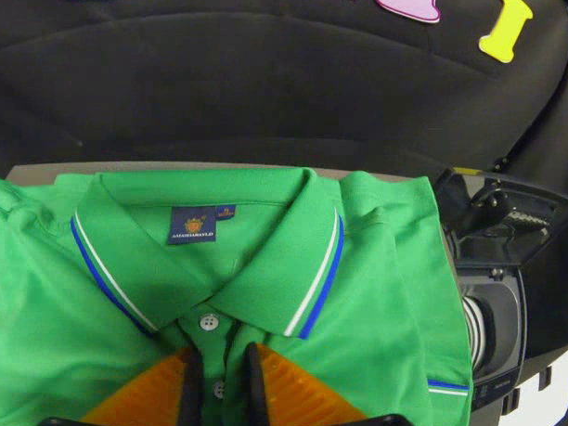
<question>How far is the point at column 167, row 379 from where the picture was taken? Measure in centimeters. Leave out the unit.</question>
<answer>9.2</answer>
